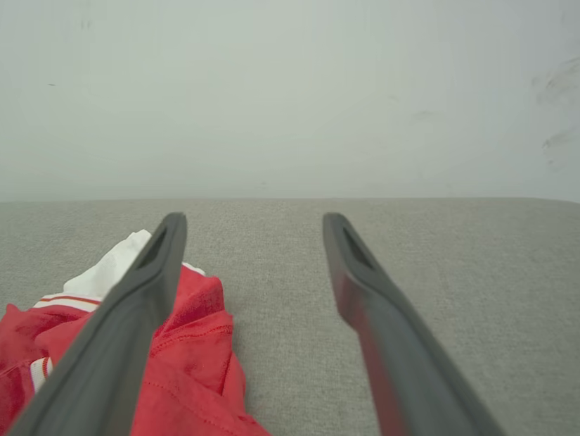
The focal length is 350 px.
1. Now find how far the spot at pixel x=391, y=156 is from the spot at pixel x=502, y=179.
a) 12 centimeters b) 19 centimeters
b)
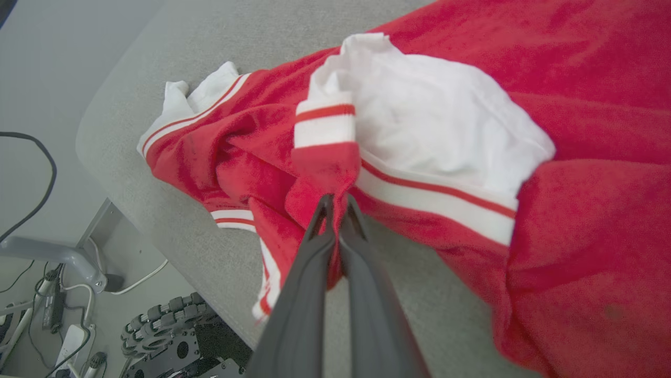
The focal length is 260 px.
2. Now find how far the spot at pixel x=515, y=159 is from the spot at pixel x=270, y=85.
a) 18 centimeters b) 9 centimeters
a)
